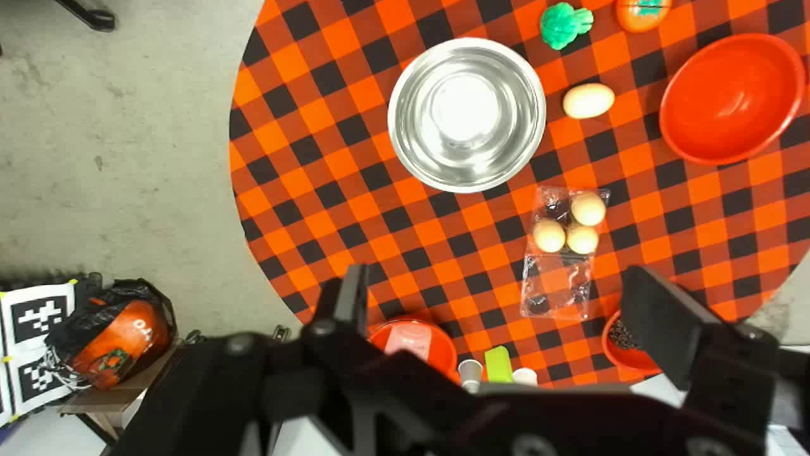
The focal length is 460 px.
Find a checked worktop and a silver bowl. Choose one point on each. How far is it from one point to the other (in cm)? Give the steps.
Checked worktop: pixel (330, 189), depth ≈ 74.1 cm
Silver bowl: pixel (466, 123), depth ≈ 65.1 cm
Difference across the image ≈ 22.4 cm
Depth difference = 74.1 - 65.1 = 9.0 cm
Distance = √(difference across the image² + depth difference²) = √(22.4² + 9.0²) = 24.1 cm
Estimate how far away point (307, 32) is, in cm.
63.0
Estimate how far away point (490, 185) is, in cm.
63.5
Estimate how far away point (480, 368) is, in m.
0.843
